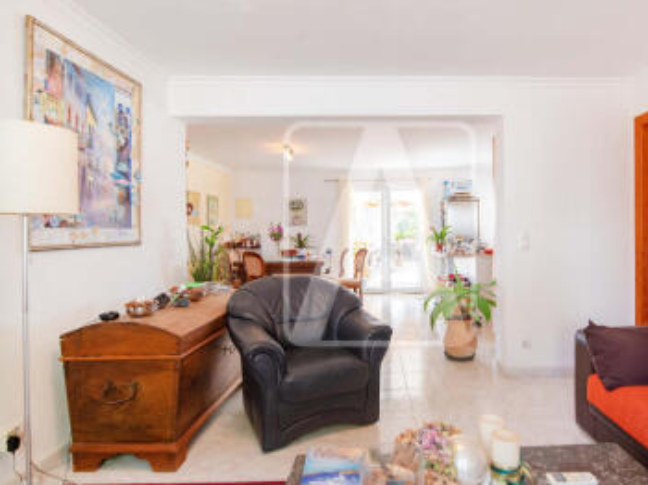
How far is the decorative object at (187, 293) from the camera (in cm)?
248.0
